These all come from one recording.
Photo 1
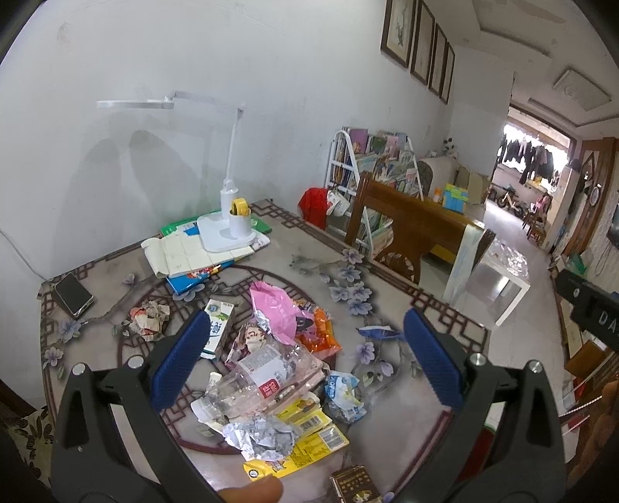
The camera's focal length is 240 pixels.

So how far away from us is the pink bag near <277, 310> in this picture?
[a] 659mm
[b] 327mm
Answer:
[b] 327mm
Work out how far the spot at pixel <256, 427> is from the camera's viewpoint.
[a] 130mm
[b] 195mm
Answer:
[b] 195mm
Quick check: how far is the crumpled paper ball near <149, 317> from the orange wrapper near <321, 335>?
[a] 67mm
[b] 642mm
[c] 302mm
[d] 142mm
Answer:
[c] 302mm
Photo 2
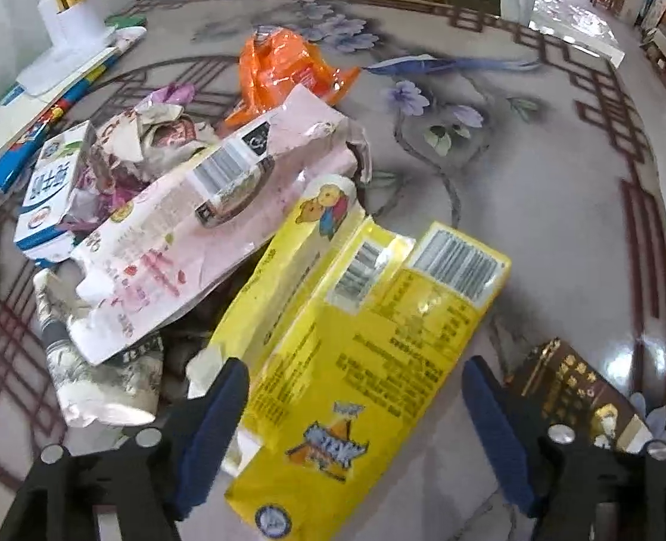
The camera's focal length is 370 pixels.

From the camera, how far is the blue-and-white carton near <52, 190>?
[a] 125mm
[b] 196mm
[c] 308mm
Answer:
[b] 196mm
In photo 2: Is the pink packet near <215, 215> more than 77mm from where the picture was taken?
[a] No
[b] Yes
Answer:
[b] Yes
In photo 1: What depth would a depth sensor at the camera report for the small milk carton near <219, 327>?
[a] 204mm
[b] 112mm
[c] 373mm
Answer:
[c] 373mm
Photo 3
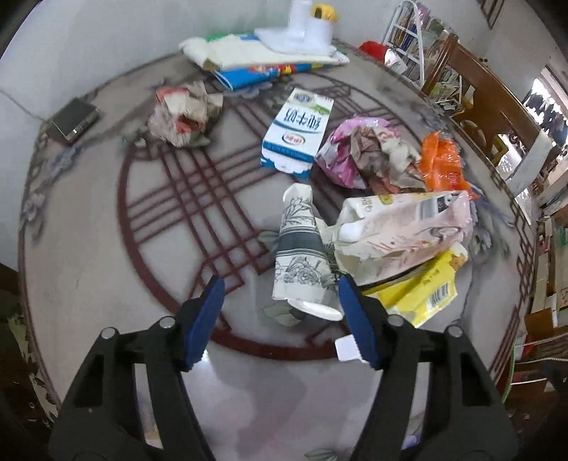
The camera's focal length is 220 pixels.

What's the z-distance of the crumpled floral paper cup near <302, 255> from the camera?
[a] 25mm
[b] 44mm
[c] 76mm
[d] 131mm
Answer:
[d] 131mm
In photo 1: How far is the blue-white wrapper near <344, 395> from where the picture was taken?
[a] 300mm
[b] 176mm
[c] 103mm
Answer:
[a] 300mm
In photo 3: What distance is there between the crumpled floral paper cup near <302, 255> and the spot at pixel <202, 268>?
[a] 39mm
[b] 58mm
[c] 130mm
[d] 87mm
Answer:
[d] 87mm
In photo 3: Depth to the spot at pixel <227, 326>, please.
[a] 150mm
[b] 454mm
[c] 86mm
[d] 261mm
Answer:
[a] 150mm
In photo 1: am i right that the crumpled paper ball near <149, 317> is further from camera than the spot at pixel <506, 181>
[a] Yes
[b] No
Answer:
[b] No
